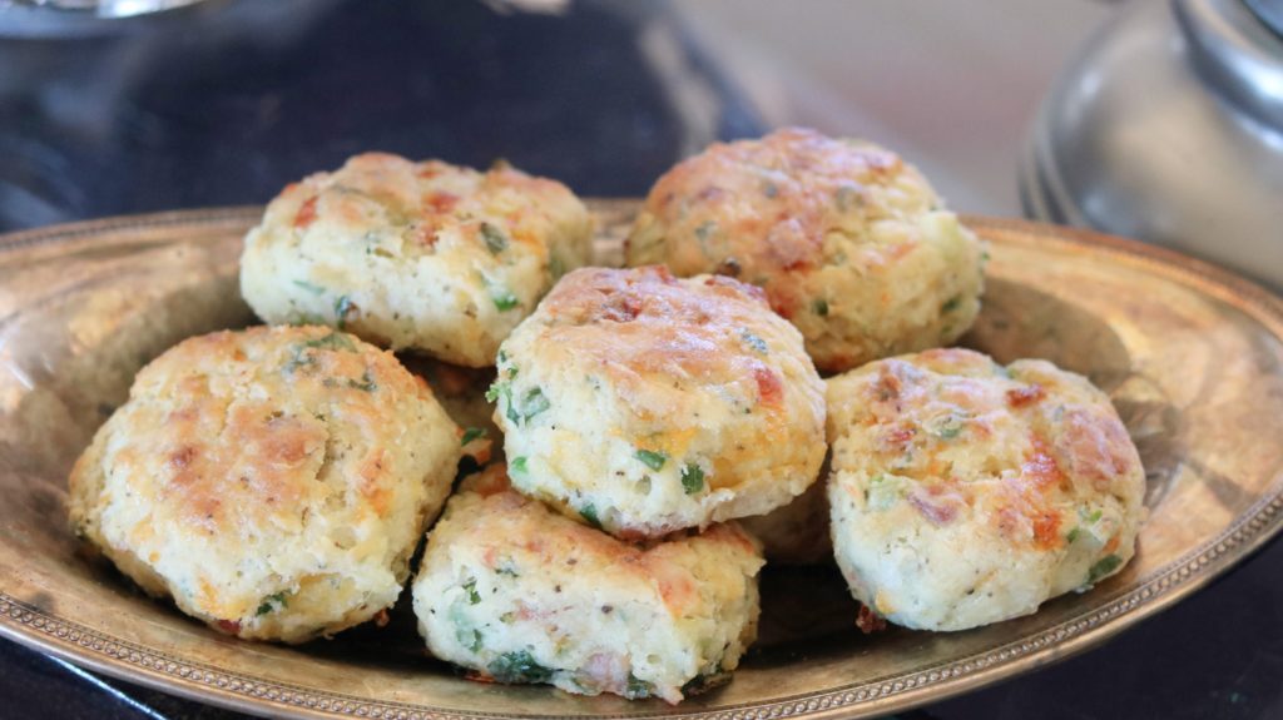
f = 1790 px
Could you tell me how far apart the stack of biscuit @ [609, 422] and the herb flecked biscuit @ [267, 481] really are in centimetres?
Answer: 6.0 centimetres
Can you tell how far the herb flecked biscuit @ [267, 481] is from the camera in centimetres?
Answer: 30.5 centimetres
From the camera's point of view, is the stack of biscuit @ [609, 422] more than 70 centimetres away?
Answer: nope
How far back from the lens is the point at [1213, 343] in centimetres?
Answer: 36.9 centimetres
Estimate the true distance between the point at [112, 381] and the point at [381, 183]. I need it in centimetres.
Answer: 6.8 centimetres
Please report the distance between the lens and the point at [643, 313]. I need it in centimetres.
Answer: 31.8 centimetres
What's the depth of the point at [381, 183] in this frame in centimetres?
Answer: 35.1 centimetres
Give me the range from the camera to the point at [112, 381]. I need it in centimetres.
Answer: 36.0 centimetres
